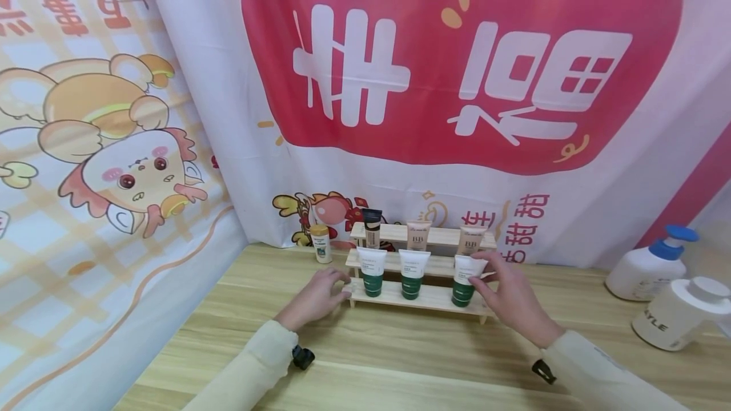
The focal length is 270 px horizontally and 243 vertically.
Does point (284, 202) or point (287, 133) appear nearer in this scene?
point (287, 133)

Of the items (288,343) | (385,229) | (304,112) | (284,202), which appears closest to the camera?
(288,343)

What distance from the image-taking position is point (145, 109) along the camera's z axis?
17.93 inches

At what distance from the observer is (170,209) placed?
51.1 centimetres

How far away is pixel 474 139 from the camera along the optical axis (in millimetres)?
508

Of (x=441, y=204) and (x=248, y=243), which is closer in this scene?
(x=441, y=204)

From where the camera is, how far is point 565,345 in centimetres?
34.3

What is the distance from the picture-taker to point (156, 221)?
49.2 centimetres

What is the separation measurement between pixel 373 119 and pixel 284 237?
0.42 meters

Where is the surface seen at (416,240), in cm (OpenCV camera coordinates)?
(8.6, 7.4, 51.9)

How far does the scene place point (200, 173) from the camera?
58.1 cm

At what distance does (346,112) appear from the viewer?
0.49 meters

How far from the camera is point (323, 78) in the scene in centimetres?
46.8

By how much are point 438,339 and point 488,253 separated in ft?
0.71

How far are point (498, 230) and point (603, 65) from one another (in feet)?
1.24

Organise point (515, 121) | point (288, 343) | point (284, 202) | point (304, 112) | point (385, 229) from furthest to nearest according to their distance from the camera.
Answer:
1. point (284, 202)
2. point (385, 229)
3. point (304, 112)
4. point (515, 121)
5. point (288, 343)

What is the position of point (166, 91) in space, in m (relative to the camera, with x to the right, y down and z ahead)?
(-0.363, -0.224, 0.487)

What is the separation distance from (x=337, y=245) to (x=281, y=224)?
154mm

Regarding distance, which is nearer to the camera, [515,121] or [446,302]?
[515,121]

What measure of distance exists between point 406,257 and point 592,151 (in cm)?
39.8

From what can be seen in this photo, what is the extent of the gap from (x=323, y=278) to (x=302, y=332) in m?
0.14

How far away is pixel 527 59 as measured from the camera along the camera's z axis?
0.42 meters

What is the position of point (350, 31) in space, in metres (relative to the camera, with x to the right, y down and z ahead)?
(-0.032, -0.299, 0.426)
